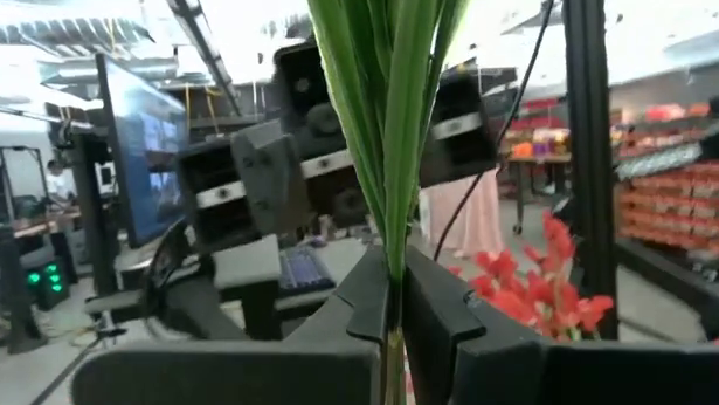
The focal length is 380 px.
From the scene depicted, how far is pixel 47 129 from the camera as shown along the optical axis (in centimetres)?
458.3

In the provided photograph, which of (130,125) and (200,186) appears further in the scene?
(130,125)

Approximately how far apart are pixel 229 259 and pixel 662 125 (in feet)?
12.04

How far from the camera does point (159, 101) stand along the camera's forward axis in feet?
3.65

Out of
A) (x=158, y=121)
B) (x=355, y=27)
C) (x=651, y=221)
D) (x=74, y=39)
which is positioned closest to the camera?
(x=355, y=27)

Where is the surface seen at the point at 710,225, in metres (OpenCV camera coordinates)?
(2.684, 0.175, 2.877)

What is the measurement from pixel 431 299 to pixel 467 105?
17.9 centimetres

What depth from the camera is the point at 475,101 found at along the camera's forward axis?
22.7 cm

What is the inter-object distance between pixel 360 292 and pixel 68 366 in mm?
3477

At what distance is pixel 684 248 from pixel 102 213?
3.91 meters

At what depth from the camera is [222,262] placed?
3.669 ft

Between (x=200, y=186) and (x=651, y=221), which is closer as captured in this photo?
(x=200, y=186)

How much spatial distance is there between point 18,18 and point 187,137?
3.42 m

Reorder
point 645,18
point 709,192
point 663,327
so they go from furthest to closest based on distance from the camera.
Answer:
point 645,18, point 709,192, point 663,327

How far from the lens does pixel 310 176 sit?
0.737ft

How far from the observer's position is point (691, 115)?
2940 mm

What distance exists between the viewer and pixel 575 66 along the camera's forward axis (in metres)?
0.41

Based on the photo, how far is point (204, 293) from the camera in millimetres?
485

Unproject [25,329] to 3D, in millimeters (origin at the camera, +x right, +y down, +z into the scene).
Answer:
(-2742, 1040, 3059)

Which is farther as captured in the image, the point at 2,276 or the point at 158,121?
the point at 2,276

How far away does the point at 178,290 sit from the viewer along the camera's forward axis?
469 millimetres

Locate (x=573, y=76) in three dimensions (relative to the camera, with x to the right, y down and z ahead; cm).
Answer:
(23.5, -13.8, 41.4)

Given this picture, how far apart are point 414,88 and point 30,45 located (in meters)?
5.01
